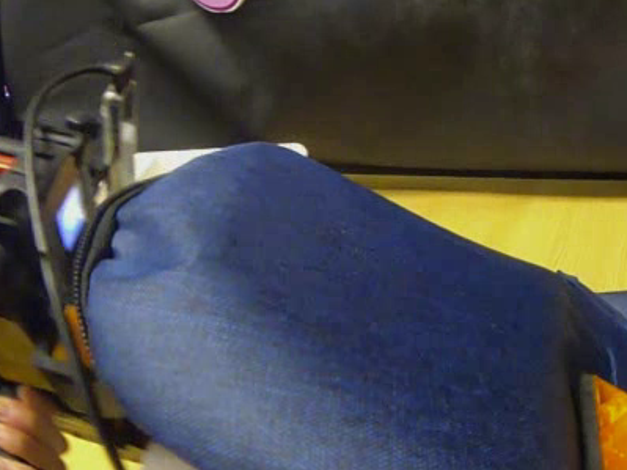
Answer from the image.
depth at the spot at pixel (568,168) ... 21.1 in
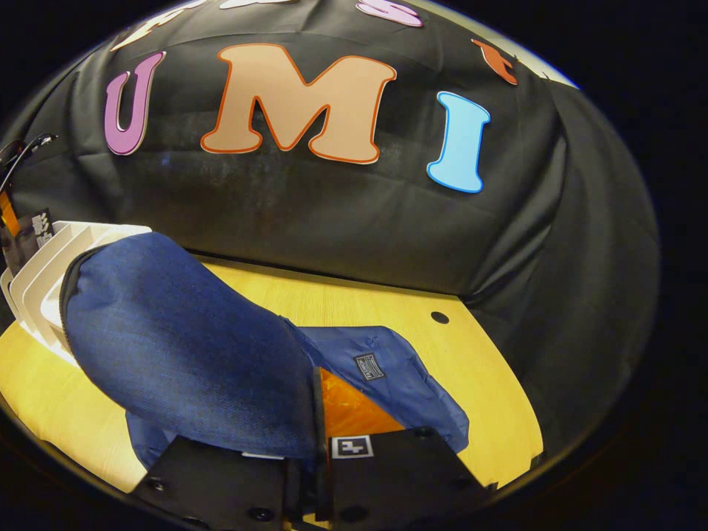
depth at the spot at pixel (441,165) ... 19.2 in
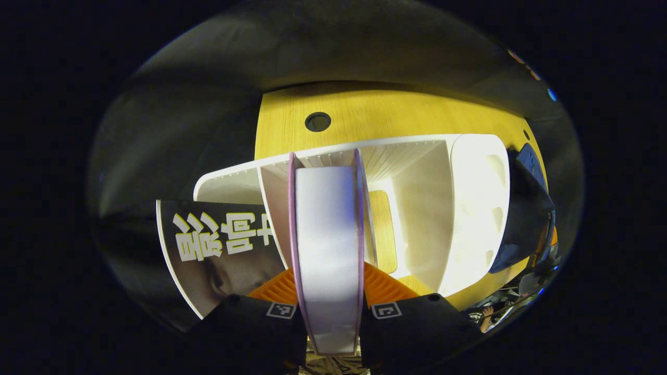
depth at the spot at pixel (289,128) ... 12.7 in
